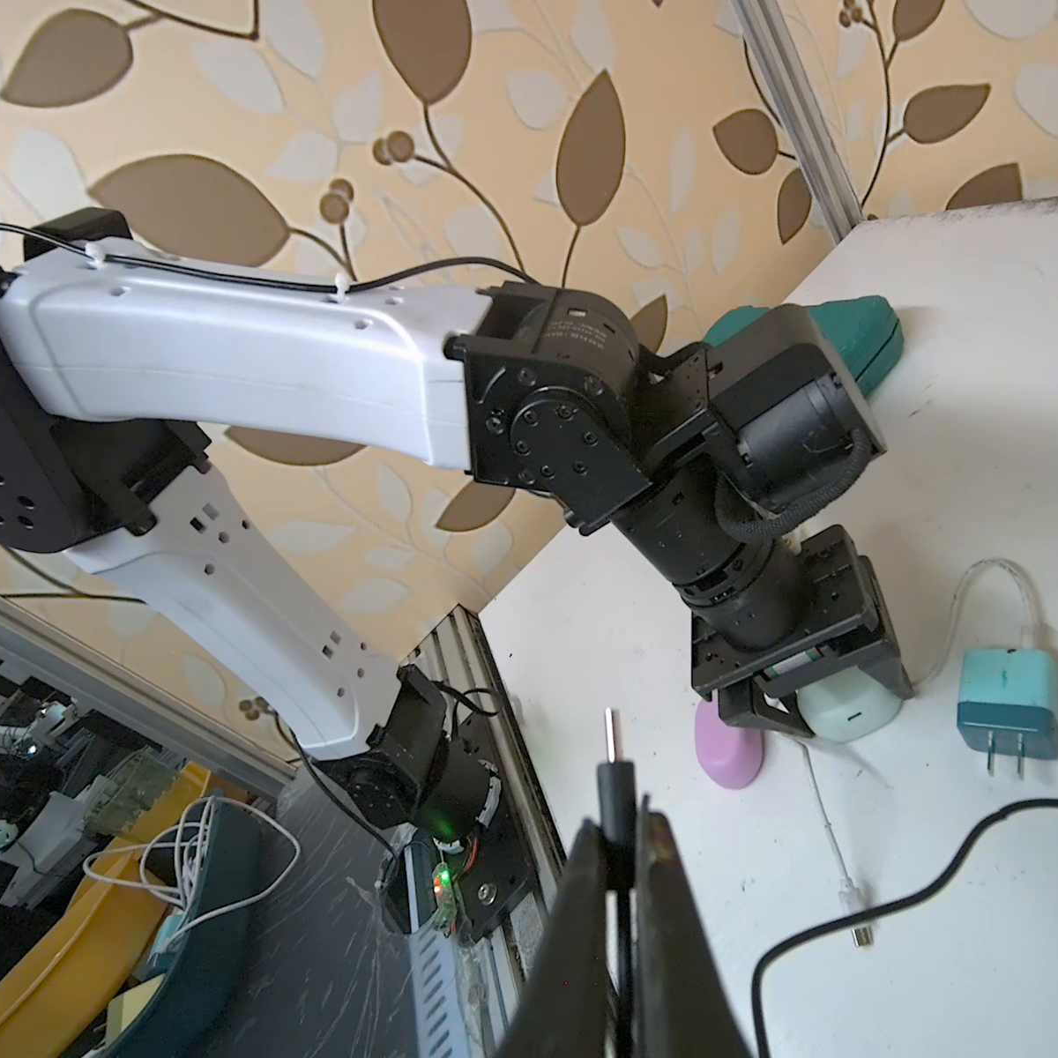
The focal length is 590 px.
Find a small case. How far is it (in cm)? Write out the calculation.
Location: (849, 712)
Edge pixels: (808, 723), (888, 688)
Apparent size = √((888 - 808)² + (723 - 688)²) = 87 px
Actual size ≈ 4.9 cm
Depth = focal length × actual size / apparent size = 590 × 4.9 / 87 = 33.2 cm
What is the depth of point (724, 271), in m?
0.797
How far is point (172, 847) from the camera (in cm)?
68.7
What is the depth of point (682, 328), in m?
0.799
